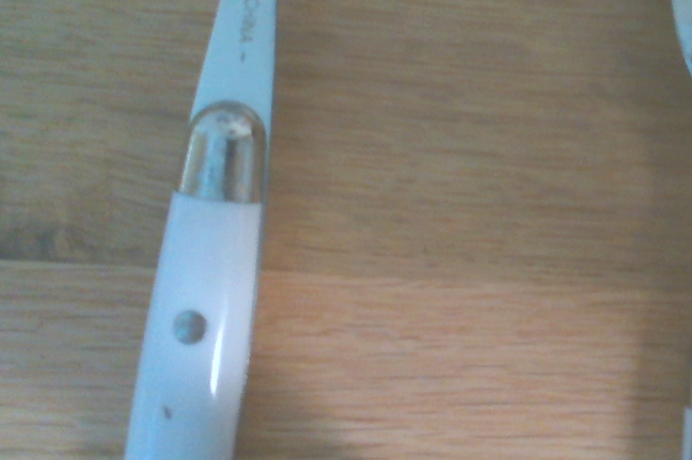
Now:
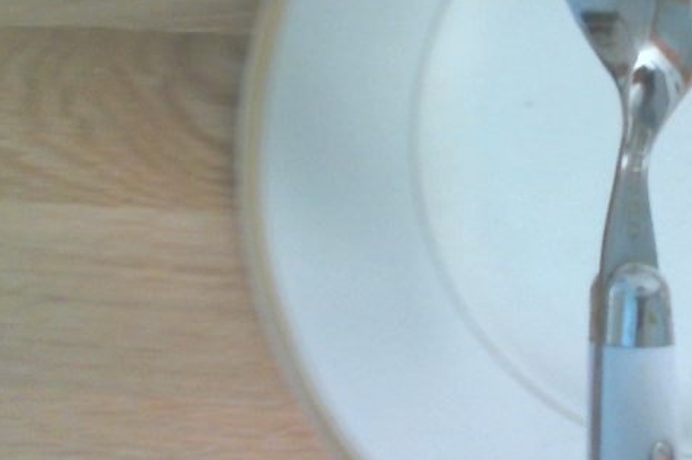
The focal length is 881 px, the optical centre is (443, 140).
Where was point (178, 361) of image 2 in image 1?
out of view
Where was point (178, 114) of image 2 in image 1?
out of view
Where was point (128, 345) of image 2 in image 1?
out of view
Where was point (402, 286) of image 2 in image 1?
out of view
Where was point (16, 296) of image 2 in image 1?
out of view
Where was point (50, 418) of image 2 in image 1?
out of view
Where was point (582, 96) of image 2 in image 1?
out of view
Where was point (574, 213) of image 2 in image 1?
out of view
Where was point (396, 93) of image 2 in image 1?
out of view
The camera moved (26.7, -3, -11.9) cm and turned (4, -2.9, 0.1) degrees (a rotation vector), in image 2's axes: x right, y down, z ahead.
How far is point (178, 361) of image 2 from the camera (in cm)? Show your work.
Match in image 1: out of view, so can't triangulate
Estimated depth ≈ 25.0 cm
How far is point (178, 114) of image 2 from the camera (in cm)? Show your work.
Match in image 1: out of view, so can't triangulate
Estimated depth ≈ 25.7 cm
